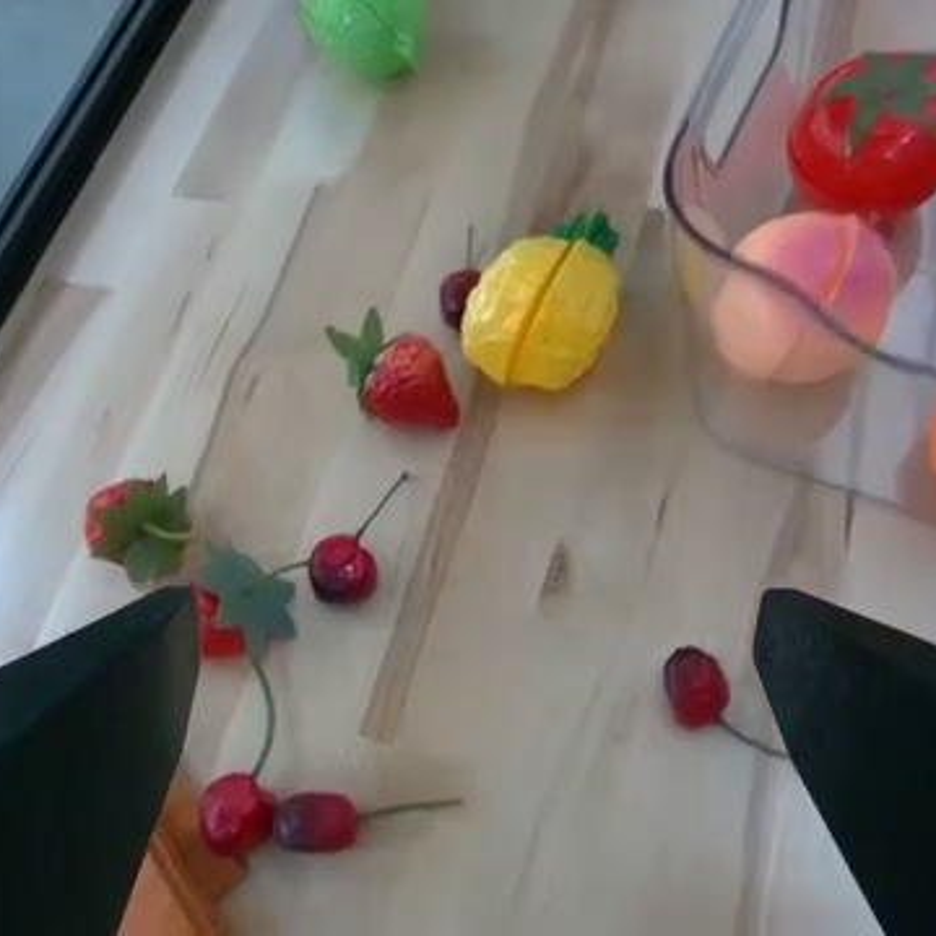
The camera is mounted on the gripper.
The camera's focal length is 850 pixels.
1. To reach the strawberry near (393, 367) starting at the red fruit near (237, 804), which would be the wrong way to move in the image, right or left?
Left
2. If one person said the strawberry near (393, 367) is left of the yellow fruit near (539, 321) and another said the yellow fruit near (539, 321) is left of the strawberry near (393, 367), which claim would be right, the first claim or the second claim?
The first claim
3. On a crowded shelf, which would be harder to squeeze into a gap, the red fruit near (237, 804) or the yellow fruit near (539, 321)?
The yellow fruit
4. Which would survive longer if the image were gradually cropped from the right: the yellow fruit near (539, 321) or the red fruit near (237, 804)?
The red fruit
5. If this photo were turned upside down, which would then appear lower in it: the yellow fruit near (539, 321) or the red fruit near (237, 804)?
The yellow fruit
